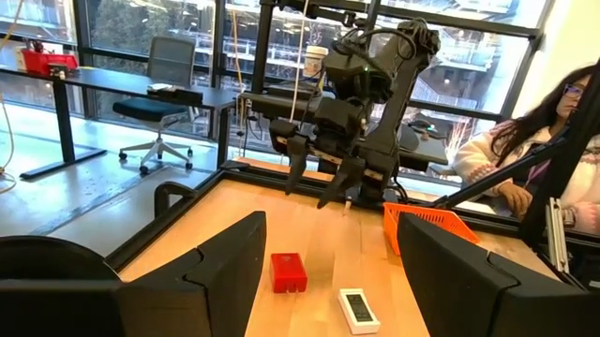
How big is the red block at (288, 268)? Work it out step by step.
Actual span ~ 5.9 cm
Edges: (288, 253), (290, 292)
Apparent span = sqrt((290 - 288)**2 + (292 - 253)**2) = 39 px
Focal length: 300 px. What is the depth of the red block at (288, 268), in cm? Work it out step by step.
Depth = focal length * actual span / apparent span = 300 * 5.9 / 39 = 45.4 cm
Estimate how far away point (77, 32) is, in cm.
352.3
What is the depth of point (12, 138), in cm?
279.8
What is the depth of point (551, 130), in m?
0.982
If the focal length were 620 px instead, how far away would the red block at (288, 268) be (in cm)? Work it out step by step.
Depth = focal length * actual span / apparent span = 620 * 5.9 / 39 = 93.8 cm
